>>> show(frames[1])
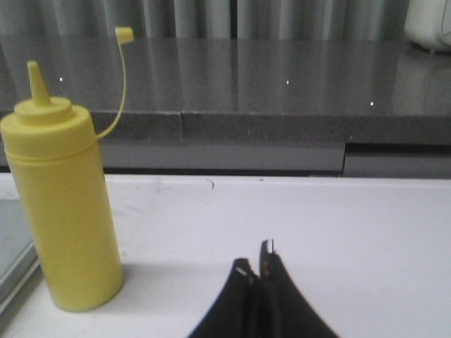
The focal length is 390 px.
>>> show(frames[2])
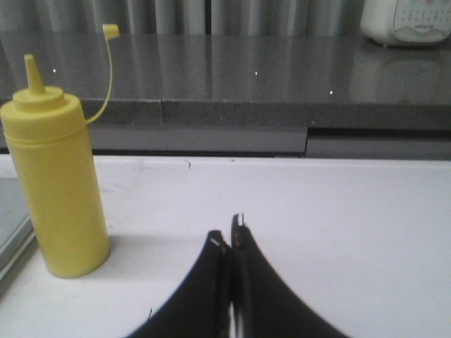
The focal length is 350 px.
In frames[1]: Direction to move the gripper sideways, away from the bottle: right.
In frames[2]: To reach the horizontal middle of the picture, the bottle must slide right.
